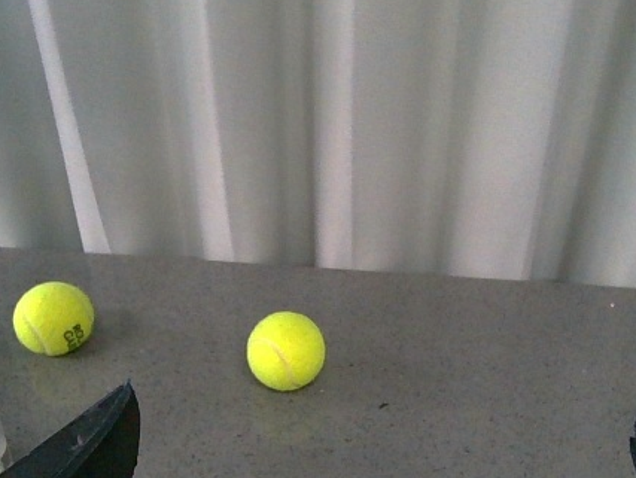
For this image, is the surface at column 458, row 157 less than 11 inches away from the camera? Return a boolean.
False

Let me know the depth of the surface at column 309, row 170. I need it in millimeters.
688 millimeters

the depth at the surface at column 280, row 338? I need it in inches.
19.4 inches

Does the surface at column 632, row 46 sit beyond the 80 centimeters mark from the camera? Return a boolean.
False

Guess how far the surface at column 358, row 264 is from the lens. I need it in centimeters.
71.0 centimeters

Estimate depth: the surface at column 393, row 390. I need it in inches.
20.3 inches

